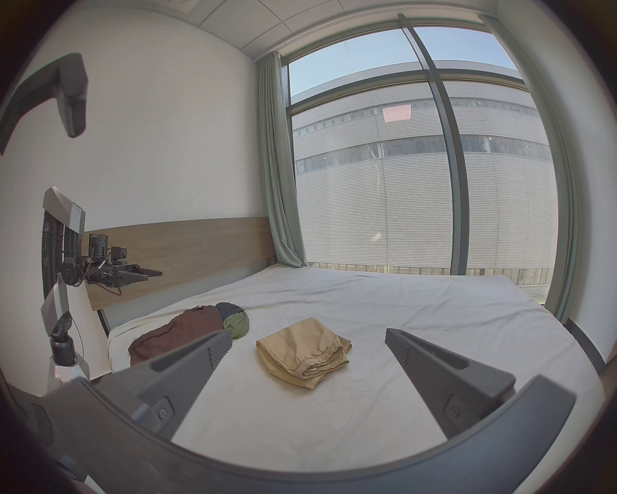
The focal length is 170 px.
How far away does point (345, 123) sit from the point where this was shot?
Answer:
127.8 centimeters
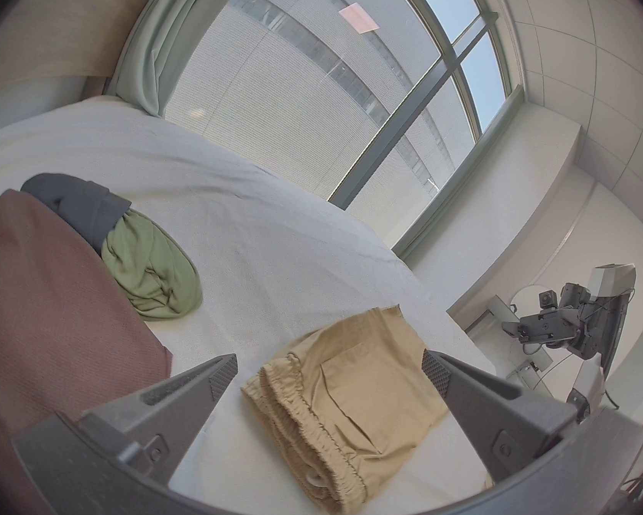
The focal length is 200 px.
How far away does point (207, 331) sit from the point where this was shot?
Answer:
19.3 centimeters
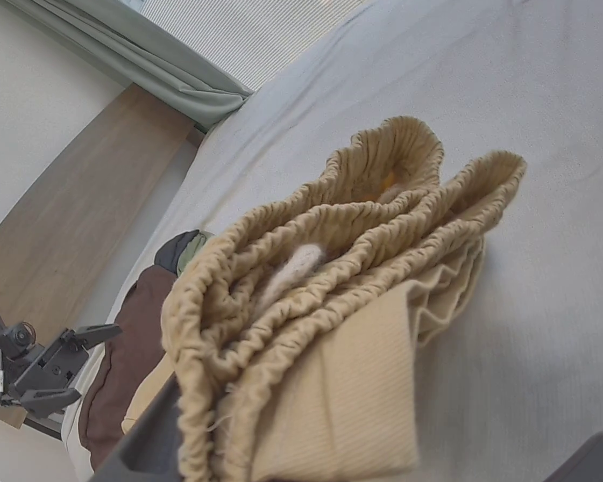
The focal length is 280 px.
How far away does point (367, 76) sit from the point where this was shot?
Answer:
49.2 centimeters
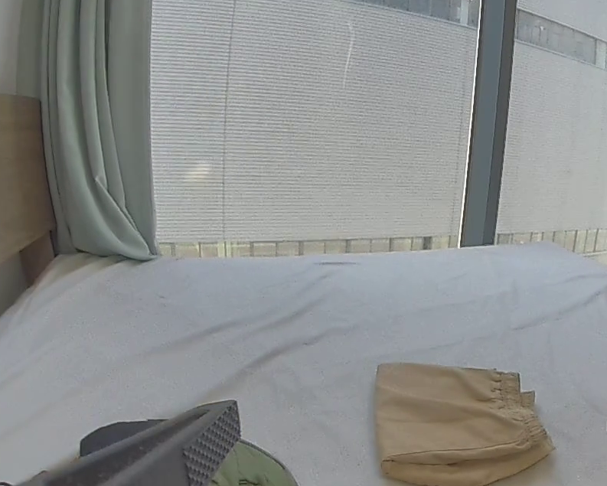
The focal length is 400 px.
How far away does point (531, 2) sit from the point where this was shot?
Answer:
140.3 centimeters
